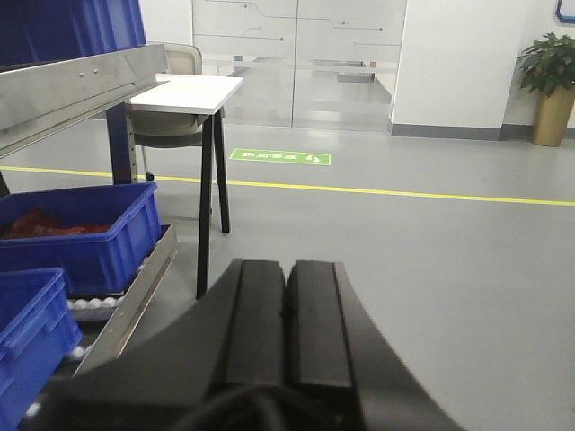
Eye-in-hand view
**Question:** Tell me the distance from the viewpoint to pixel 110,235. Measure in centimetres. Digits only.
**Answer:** 109.8

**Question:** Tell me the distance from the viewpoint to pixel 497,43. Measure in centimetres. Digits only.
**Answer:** 357.4

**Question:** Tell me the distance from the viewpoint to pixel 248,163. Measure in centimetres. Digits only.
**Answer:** 325.8

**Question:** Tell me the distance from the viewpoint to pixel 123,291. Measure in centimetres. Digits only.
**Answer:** 120.5

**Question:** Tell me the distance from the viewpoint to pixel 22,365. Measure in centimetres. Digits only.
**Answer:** 79.5

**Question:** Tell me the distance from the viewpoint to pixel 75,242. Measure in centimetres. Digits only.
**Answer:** 108.5

